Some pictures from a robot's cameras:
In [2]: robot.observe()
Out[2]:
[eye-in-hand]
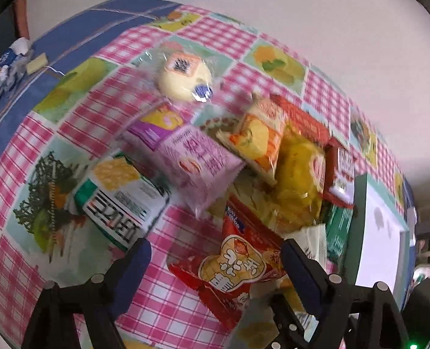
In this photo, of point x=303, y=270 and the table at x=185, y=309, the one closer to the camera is point x=303, y=270.
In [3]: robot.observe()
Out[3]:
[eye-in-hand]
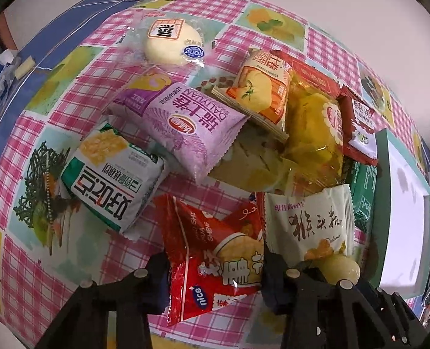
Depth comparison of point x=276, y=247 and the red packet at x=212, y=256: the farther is point x=276, y=247.
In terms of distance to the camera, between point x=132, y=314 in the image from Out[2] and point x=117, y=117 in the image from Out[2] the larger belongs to point x=117, y=117 in the image from Out[2].
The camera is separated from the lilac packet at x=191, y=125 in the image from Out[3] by 4.4 inches.
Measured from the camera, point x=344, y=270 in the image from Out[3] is 4.0 inches away.
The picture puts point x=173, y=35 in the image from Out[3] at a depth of 5.3 inches.
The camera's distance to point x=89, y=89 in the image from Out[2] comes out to 6.6 inches.
